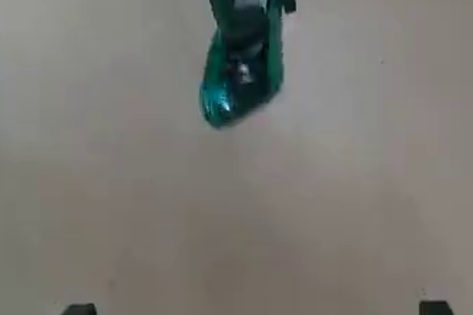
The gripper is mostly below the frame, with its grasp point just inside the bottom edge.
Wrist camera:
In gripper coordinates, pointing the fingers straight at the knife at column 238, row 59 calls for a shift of 19mm to the left and 67mm up.
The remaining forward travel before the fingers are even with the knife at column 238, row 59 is 119mm.
